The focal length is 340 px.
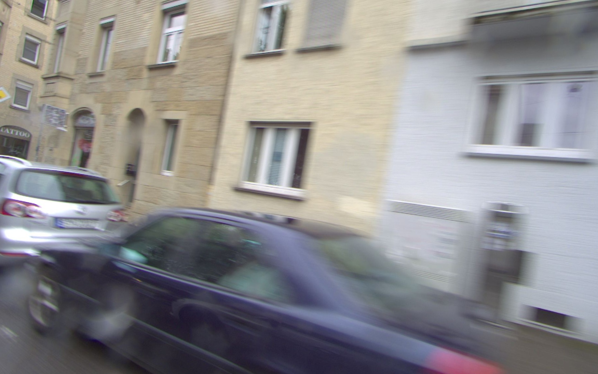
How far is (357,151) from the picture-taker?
6.71 meters

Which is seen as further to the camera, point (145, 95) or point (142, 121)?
point (142, 121)

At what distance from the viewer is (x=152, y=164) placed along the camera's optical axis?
10.3 m

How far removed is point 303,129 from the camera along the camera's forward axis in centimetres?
767

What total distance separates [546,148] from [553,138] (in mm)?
179

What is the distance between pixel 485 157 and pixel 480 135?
71cm

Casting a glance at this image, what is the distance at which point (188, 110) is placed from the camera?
965cm

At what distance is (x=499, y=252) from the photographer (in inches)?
189

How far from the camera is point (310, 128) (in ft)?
24.9

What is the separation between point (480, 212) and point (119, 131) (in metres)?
11.0

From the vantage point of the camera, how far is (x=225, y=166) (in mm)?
8616

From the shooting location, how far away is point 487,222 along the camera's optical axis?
529 cm

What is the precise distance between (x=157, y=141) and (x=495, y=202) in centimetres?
900

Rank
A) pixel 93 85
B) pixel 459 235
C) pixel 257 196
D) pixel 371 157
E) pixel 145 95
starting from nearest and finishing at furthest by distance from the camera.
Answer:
1. pixel 459 235
2. pixel 371 157
3. pixel 257 196
4. pixel 145 95
5. pixel 93 85

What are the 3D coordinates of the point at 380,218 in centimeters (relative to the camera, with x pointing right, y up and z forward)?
(154, -57, 626)

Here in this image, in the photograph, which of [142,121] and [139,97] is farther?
[142,121]

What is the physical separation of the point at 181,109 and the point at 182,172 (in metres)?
1.80

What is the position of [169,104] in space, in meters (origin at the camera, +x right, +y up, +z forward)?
(-3.78, 2.31, 10.10)

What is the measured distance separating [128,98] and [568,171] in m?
11.8

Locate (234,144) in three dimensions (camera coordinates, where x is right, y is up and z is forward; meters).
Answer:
(-1.62, 1.03, 8.57)

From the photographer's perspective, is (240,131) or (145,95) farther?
(145,95)

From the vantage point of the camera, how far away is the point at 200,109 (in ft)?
30.8

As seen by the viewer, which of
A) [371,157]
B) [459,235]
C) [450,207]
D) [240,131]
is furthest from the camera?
[240,131]
